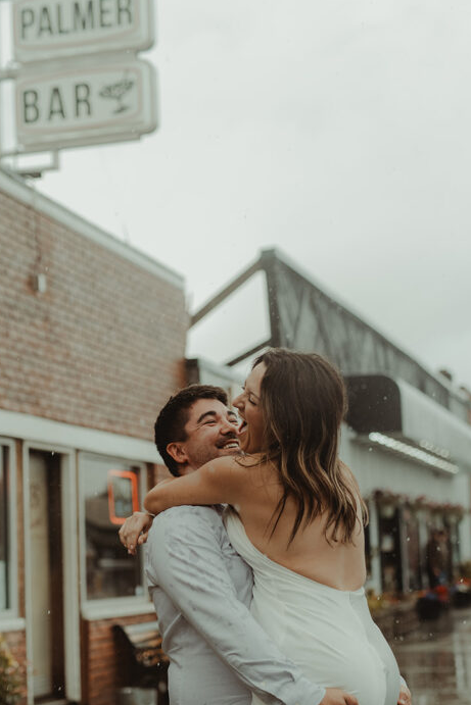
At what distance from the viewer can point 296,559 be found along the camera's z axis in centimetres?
250

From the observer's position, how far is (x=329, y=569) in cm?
251

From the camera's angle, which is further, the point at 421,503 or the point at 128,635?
the point at 421,503

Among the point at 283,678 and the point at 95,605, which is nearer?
the point at 283,678

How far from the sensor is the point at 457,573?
26.7 metres

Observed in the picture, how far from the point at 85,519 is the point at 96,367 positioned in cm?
133

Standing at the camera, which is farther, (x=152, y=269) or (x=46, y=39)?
(x=152, y=269)

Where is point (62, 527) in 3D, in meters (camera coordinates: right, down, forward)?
(-1.46, 1.49, 10.07)

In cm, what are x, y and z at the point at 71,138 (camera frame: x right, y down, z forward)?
(-130, -169, 956)

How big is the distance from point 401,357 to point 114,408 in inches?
513

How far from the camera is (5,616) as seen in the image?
8908mm

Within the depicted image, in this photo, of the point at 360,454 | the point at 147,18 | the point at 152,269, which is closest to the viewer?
the point at 147,18

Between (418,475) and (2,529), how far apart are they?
640 inches

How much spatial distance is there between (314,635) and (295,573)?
134mm

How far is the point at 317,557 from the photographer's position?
250cm

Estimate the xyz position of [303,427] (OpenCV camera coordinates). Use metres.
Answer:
(0.14, 0.16, 2.52)

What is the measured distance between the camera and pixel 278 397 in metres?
2.53

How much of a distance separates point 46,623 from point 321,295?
798 cm

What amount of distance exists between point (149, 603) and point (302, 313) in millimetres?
5758

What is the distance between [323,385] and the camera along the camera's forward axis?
2.56 m

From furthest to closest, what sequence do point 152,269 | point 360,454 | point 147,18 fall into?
point 360,454 → point 152,269 → point 147,18

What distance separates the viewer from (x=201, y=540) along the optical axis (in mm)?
2573

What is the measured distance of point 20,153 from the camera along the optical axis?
9674 millimetres
